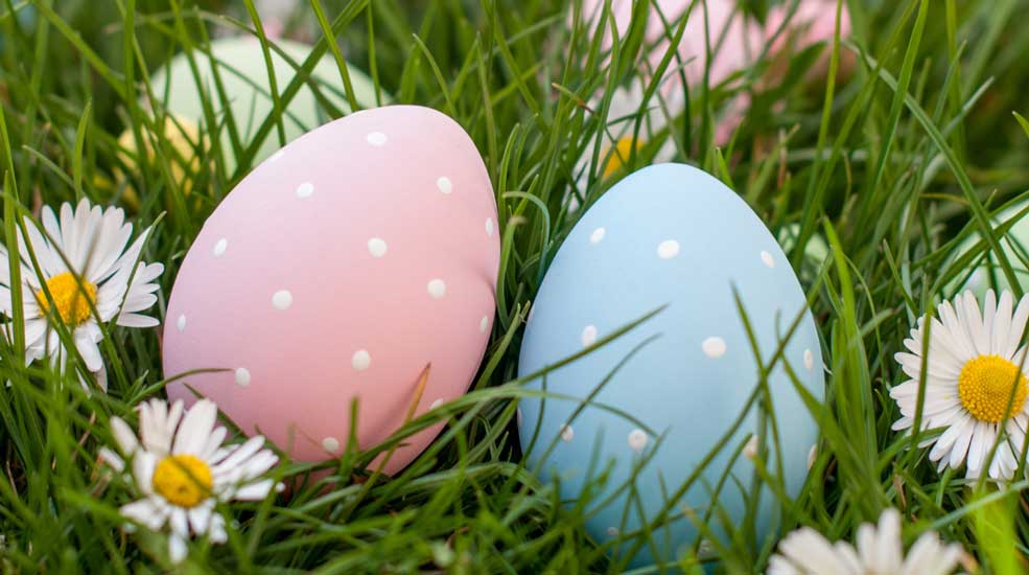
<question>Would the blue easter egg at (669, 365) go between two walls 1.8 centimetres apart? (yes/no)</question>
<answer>No</answer>
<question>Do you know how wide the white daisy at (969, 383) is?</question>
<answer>Around 2.8 centimetres</answer>
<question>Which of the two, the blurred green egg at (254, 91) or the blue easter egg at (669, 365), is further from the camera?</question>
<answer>The blurred green egg</answer>
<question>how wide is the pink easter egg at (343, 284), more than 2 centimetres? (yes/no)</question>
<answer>Yes</answer>
